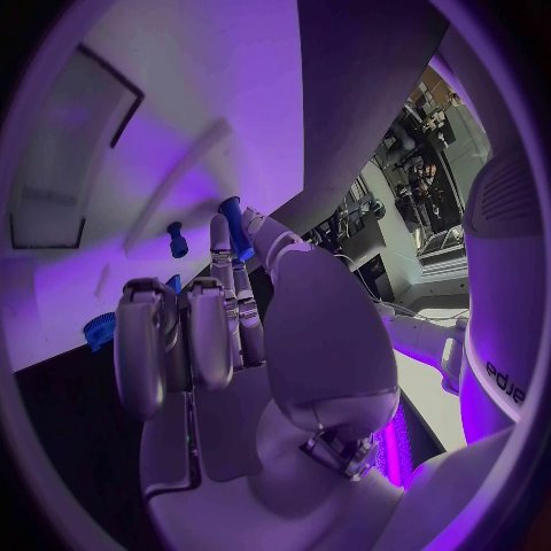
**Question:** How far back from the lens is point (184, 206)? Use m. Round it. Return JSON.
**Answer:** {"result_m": 0.09}

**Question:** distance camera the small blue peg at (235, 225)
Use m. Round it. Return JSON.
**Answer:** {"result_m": 0.12}

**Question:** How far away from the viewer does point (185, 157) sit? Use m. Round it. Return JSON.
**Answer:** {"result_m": 0.07}

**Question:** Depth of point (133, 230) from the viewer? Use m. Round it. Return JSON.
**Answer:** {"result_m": 0.08}

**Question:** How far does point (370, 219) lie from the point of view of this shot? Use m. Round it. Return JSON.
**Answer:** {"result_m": 1.29}

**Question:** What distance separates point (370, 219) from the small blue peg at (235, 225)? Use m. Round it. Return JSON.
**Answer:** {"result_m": 1.59}

